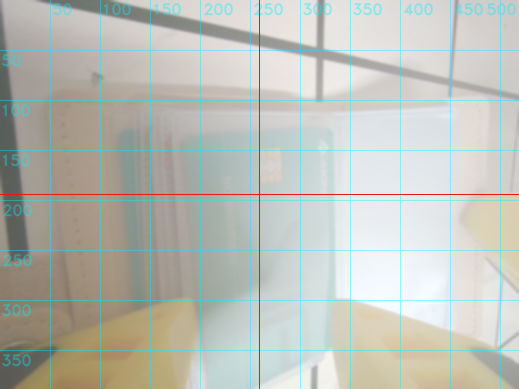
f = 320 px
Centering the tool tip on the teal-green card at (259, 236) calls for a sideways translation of 0.001 m left.
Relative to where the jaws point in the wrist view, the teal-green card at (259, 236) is 0.015 m up.
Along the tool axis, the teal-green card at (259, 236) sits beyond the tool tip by 0.017 m.
